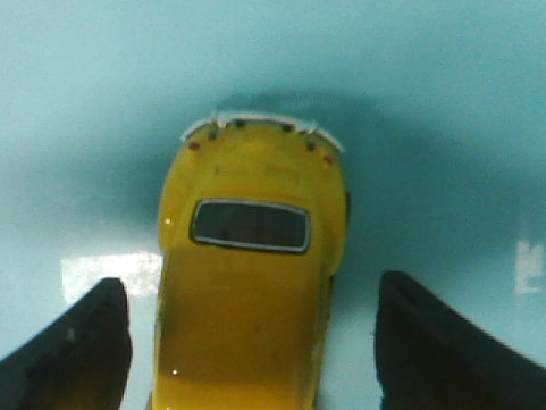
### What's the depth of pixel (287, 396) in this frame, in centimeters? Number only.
11.0

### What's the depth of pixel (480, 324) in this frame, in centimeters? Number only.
15.5

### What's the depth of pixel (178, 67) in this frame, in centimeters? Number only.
14.5

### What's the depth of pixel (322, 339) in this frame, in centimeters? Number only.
13.7

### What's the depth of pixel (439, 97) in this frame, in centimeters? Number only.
14.4

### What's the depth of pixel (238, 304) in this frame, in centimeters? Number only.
11.0

